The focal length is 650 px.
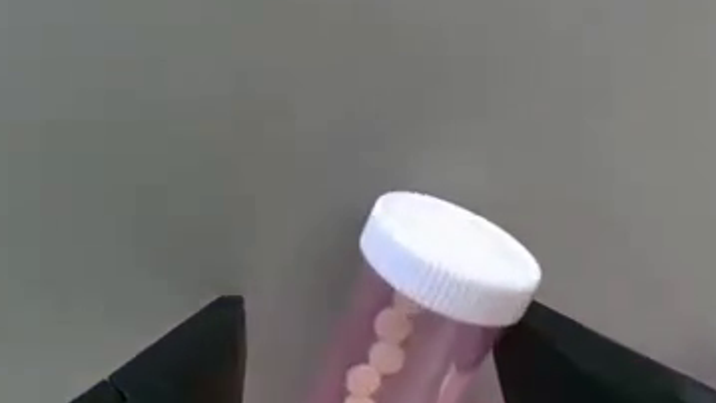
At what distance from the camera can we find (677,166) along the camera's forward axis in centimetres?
11.3

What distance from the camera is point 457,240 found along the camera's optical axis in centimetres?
9.5

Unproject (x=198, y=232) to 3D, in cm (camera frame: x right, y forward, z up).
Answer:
(-2.7, 10.9, -0.5)

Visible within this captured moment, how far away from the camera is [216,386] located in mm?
84

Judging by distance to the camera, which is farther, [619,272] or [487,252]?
[619,272]

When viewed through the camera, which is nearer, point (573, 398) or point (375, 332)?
point (573, 398)

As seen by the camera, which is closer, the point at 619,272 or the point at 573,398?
the point at 573,398

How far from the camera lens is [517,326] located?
9.7 cm

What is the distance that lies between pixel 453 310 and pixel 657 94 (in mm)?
50

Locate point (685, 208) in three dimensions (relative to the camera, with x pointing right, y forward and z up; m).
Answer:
(0.057, 0.117, -0.001)

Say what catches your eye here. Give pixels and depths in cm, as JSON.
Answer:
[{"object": "pink bottle", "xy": [399, 362], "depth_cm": 10.1}]

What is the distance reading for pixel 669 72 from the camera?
10.7 cm

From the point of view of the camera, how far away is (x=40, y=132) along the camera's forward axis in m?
0.100

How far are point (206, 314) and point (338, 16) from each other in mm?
49

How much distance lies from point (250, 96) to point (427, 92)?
2.8cm

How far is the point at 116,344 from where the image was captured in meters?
0.116

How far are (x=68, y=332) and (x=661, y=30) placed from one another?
0.365 feet

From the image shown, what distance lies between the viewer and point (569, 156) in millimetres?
111
